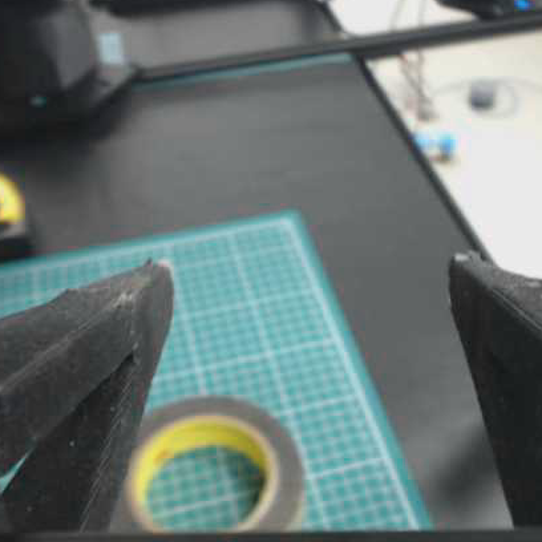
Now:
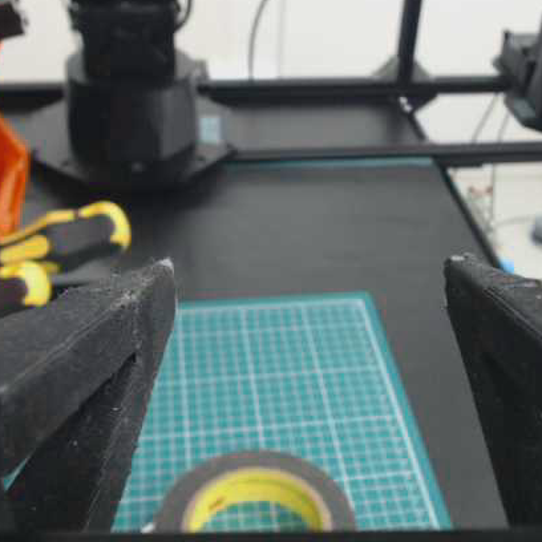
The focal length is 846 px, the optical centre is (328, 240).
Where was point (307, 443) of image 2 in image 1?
[247, 379]
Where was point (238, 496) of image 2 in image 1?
[184, 444]
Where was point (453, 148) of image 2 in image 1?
[372, 39]
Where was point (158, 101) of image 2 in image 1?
[48, 26]
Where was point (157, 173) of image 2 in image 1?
[60, 105]
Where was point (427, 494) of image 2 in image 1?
[371, 416]
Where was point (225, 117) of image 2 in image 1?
[125, 32]
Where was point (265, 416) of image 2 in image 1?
[201, 357]
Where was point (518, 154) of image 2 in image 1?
[441, 37]
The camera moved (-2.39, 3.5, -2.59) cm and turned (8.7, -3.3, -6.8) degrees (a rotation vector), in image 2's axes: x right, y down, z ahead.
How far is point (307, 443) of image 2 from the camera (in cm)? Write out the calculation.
Match in image 1: (247, 379)
Lens distortion: small
With the camera's turn undone = (247, 379) rotated by (-8.7, 3.3, 6.8) degrees = (270, 506)
Disparity in y = 506 - 443 = 63 px
Pixels from centre = 506 - 240 = 266 px
Depth = (focal length × move down - pixels from centre × move ahead) / disparity = (846 × 3.5 - 266 × (-2.59)) / 63 = (2961 - (-688.94)) / 63 = 3649.94 / 63 = 57.9 cm
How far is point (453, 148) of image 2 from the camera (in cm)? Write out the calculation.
Match in image 1: (372, 39)
Lens distortion: small
With the camera's turn undone = (372, 39) rotated by (-8.7, 3.3, 6.8) degrees = (435, 179)
Disparity in y = 179 - 148 = 31 px
Pixels from centre = 179 - 240 = -61 px
Depth = (focal length × move down - pixels from centre × move ahead) / disparity = (846 × 3.5 - (-61) × (-2.59)) / 31 = (2961 - 157.99) / 31 = 2803.01 / 31 = 90.4 cm
